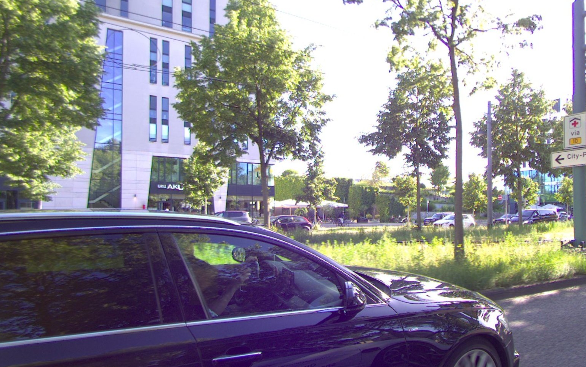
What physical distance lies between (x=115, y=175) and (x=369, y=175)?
38062 millimetres

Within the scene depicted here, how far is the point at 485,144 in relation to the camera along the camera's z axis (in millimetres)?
25237

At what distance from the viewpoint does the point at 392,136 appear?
21.9 m

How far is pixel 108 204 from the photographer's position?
37.6 m

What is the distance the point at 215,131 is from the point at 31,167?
1437 centimetres

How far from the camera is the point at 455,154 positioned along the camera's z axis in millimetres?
7670

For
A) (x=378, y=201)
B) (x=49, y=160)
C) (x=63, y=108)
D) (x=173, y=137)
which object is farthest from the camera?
(x=378, y=201)

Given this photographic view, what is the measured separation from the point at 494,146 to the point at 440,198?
123ft

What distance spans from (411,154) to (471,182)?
23604 mm

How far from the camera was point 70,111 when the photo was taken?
47.2 feet

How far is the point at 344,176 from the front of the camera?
6090cm

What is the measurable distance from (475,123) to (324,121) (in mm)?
15431

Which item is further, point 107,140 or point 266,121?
point 107,140

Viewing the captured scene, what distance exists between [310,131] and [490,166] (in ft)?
52.7

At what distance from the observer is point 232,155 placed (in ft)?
51.3

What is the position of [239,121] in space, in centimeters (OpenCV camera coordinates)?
(-236, -267, 1729)

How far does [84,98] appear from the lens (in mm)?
13179

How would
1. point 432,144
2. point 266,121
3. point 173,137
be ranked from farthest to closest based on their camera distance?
point 173,137 > point 432,144 > point 266,121

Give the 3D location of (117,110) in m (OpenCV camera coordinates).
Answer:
(-18.23, -7.30, 41.45)

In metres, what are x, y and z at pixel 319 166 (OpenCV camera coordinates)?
(2.29, -1.36, 31.50)

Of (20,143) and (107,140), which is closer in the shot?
(20,143)

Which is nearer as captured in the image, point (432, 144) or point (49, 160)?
point (432, 144)

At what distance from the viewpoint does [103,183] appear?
133 feet
